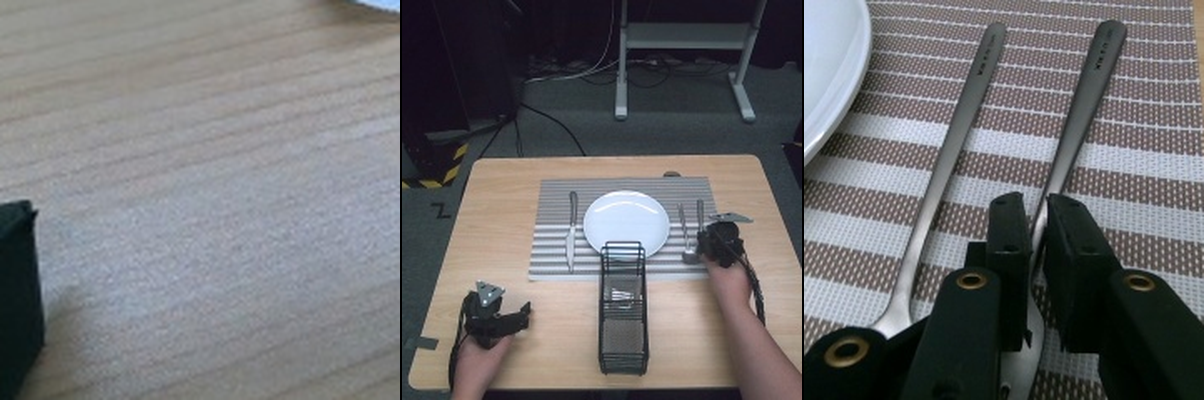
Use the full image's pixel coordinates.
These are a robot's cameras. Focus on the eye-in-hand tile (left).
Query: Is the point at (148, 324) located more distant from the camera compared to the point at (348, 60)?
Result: no
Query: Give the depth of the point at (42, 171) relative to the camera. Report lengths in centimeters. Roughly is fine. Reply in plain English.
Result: The distance between the lens and the point at (42, 171) is 12 centimeters.
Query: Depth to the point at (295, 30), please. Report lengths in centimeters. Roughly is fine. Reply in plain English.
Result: Along the camera's viewing axis, the point at (295, 30) is 13 centimeters out.
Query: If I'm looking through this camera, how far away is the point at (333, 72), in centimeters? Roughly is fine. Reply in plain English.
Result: Looking through the camera, the point at (333, 72) is about 13 centimeters away.
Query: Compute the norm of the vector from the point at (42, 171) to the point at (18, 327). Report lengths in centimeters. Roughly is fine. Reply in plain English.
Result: As the crow flies, the point at (42, 171) to the point at (18, 327) is 4 centimeters.
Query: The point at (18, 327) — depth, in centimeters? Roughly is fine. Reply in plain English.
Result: The estimated depth of the point at (18, 327) from the camera is 8 centimeters.
